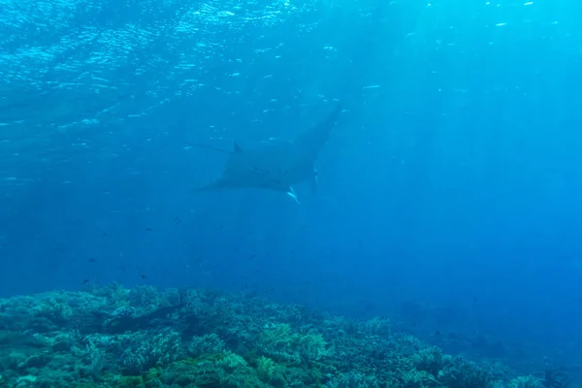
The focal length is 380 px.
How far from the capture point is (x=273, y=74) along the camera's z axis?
77.7ft

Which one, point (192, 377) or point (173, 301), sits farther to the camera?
point (173, 301)

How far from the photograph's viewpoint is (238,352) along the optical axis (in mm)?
7848

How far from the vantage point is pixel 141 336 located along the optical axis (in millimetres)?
8805

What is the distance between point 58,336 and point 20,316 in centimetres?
303

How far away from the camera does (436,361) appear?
8.11 meters

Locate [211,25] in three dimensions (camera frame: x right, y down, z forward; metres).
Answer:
(-3.78, -8.05, 18.34)

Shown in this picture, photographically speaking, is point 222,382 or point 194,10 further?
point 194,10

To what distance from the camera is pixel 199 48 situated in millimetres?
19828

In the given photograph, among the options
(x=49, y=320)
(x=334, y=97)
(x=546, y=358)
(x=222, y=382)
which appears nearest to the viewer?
(x=222, y=382)

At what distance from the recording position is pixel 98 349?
7.87 metres

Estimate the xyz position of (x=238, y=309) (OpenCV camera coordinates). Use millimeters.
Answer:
(-1821, 3994, 13211)

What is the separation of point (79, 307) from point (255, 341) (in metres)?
7.43

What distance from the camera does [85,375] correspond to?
6.62 metres

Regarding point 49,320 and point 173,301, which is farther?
point 173,301

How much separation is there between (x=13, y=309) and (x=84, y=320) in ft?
10.2

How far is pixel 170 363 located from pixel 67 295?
10.4 m

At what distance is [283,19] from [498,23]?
37.7 feet

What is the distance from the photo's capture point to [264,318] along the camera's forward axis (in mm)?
12227

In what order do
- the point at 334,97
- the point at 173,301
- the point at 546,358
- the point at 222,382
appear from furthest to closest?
the point at 334,97 → the point at 546,358 → the point at 173,301 → the point at 222,382

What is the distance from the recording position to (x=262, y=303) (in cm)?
1653

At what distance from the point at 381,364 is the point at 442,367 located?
1246 millimetres

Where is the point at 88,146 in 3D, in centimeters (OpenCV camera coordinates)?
(-1506, -350, 2855)
